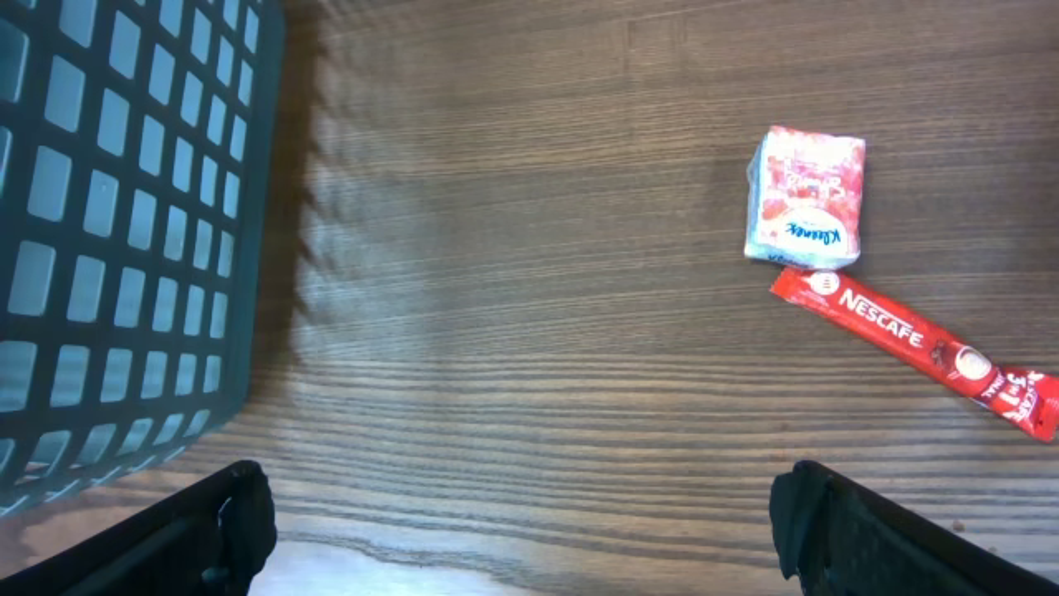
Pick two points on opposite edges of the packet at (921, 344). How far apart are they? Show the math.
True span ≈ 2.8 cm
Edge pixels: (910, 365), (934, 323)
Apparent span = √((934 - 910)² + (365 - 323)²) = 48 px
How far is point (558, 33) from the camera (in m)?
0.364
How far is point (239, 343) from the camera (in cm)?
33.7
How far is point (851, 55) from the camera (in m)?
0.334
